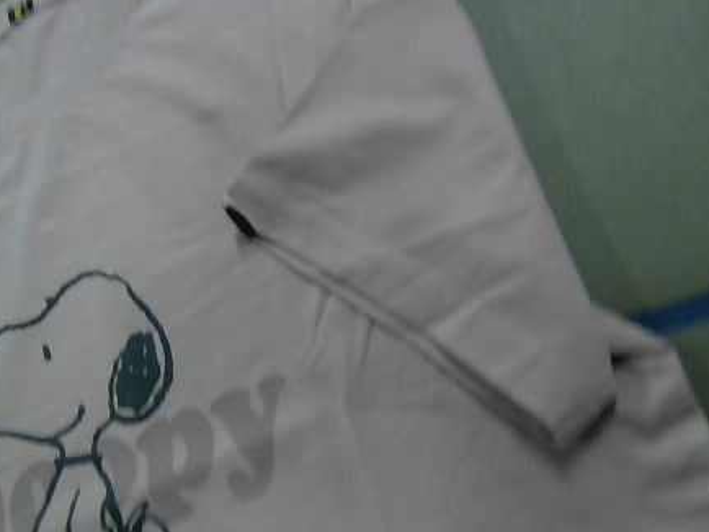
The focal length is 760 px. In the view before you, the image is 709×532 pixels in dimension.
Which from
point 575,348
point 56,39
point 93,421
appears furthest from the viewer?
point 56,39

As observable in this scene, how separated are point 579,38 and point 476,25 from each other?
0.042m

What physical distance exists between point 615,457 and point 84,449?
220 millimetres

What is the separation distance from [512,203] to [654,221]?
0.050m

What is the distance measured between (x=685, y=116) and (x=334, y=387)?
16.7 centimetres

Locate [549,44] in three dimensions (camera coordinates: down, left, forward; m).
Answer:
(-0.089, -0.078, 0.307)

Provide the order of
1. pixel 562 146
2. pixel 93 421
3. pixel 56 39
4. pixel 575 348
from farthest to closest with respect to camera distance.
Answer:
pixel 56 39 → pixel 93 421 → pixel 562 146 → pixel 575 348

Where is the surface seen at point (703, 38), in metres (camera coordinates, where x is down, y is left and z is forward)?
(-0.085, -0.130, 0.289)

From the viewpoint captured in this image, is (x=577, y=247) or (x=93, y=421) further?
(x=93, y=421)

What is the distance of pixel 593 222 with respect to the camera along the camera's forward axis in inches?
11.29

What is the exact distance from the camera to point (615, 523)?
0.859 ft

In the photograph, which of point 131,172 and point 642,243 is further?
point 131,172

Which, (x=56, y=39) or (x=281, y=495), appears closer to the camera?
(x=281, y=495)

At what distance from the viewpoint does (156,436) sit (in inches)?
12.67

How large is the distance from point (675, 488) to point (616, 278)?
0.240 feet

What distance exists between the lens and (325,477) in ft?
0.968

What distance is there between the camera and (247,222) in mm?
325

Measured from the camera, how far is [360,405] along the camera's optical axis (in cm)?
29.7

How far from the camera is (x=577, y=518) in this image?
0.872 ft

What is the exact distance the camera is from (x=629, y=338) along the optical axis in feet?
0.885

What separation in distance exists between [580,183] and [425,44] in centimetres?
8.9

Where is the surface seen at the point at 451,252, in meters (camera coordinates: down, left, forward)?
(-0.006, -0.038, 0.298)

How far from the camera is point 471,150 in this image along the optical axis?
0.305 metres
